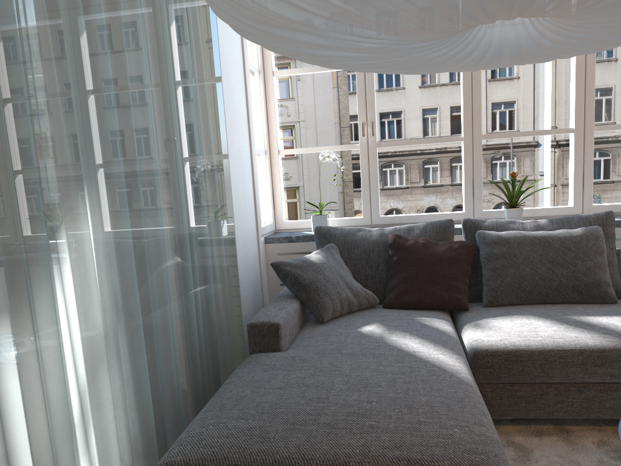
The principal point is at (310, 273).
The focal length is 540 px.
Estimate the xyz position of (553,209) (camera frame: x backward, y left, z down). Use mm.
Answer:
(-3537, -1606, -424)

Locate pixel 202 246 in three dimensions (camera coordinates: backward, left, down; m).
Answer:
(-2.44, 0.49, -0.12)

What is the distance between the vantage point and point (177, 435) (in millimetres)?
2101

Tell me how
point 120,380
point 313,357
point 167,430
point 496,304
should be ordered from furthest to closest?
point 496,304 > point 313,357 > point 167,430 > point 120,380

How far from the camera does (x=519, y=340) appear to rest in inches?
90.4

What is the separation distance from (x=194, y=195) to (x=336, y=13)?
142cm

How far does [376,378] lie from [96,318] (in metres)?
0.96

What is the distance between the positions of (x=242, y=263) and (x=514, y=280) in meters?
1.48

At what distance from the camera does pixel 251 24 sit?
1246 millimetres

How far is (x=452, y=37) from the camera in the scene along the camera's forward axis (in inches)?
51.9

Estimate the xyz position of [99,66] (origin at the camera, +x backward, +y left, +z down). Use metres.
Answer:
(-1.64, 0.65, -0.63)

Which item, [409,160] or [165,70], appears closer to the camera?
[165,70]

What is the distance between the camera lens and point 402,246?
3001 millimetres

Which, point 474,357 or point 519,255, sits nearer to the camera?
point 474,357

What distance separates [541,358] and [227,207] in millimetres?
1669

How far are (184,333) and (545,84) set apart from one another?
88.1 feet

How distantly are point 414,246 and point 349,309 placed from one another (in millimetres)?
523

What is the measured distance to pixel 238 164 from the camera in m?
3.03

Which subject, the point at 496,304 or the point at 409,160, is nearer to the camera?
the point at 496,304

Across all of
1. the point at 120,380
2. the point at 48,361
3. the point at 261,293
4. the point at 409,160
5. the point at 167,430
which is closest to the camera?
the point at 48,361

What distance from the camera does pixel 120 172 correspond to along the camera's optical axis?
1.75 metres

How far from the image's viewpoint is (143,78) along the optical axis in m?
1.93

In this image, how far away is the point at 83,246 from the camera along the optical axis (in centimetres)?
153
